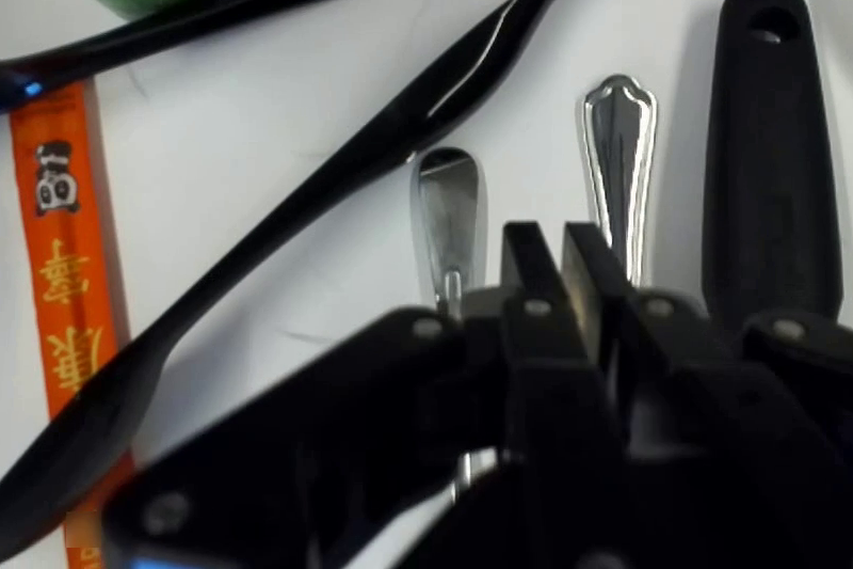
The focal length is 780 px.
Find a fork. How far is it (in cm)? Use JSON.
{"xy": [620, 142], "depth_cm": 24.2}
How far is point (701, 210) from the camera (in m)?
0.240
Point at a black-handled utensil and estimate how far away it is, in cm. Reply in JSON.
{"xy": [774, 163], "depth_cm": 21.8}
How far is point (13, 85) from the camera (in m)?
0.237
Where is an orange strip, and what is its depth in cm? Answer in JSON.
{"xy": [68, 238], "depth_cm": 24.5}
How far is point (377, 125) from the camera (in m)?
0.230
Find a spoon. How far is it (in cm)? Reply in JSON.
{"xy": [450, 215], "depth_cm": 24.4}
